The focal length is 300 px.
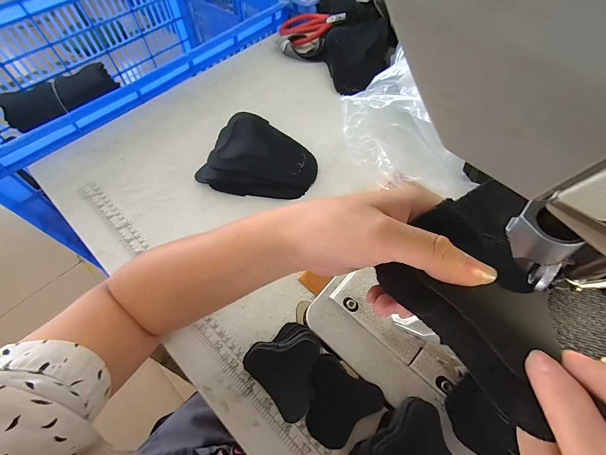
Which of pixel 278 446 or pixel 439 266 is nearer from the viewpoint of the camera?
pixel 439 266

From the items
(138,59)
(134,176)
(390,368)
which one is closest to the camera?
(390,368)

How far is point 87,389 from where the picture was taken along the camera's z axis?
7.97 inches

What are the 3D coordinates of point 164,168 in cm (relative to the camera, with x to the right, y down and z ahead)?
(-20.7, -8.8, 44.3)

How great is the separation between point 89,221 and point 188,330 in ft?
0.693

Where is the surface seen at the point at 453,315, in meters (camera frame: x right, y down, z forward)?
(0.073, 0.043, 0.144)

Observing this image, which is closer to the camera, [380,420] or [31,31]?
[380,420]

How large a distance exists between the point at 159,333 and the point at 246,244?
0.150 metres

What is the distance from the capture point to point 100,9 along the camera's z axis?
83.0cm

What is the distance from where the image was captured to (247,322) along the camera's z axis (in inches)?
12.82

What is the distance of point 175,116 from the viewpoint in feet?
1.634

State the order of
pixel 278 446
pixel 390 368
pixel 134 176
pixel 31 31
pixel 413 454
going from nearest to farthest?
pixel 413 454 → pixel 278 446 → pixel 390 368 → pixel 134 176 → pixel 31 31

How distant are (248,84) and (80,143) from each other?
30.0 cm

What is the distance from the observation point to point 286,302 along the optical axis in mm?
336

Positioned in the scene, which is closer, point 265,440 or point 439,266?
point 439,266

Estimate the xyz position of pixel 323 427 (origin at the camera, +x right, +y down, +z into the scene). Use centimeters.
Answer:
(2.0, 18.6, 27.5)

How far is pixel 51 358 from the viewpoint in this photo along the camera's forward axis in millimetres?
192

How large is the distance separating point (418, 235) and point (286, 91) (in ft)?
1.596

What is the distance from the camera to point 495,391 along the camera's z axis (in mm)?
129

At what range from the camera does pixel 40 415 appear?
169mm

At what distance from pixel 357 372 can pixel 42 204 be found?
1.868 ft

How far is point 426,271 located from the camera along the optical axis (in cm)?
14.2

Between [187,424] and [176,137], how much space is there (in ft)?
1.388
